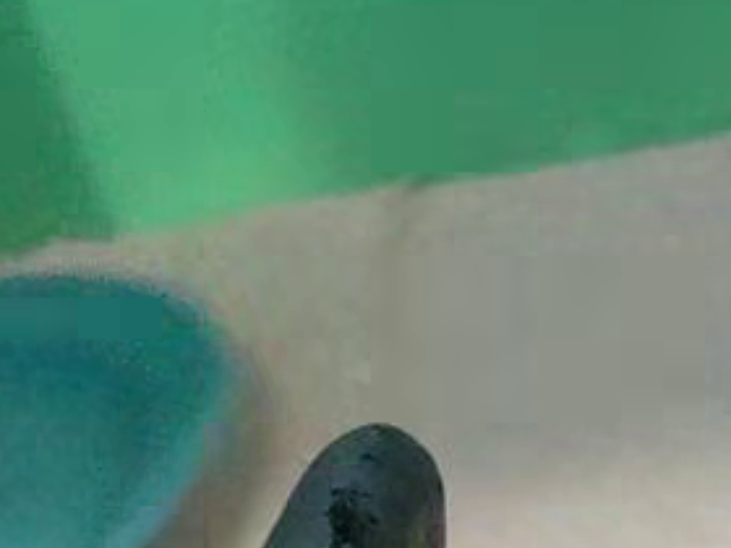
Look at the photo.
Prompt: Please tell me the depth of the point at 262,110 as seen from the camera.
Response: The point at 262,110 sits about 19 in away.

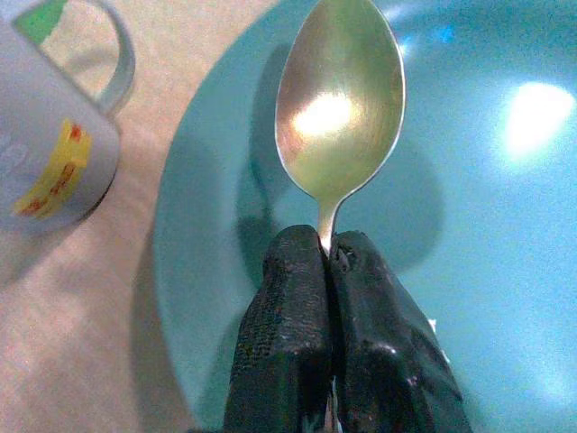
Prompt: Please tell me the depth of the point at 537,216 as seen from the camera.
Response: The point at 537,216 sits about 5 in away.

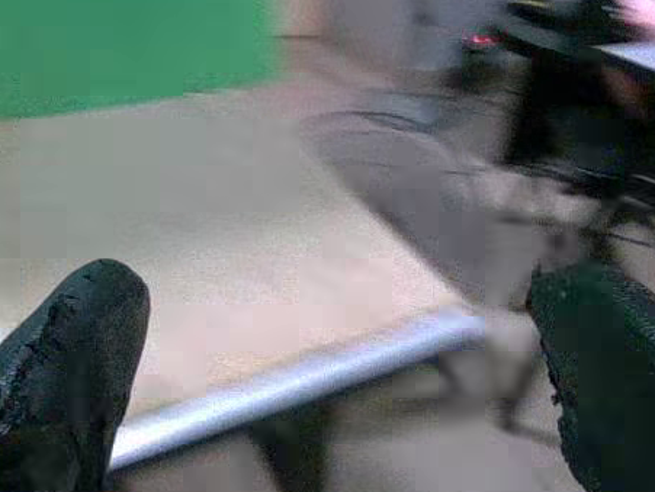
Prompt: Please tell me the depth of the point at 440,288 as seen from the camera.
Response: The point at 440,288 sits about 13 in away.

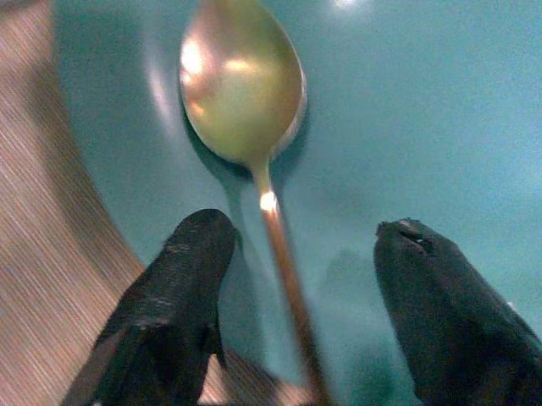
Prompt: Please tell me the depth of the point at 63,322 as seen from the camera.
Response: The point at 63,322 sits about 4 in away.

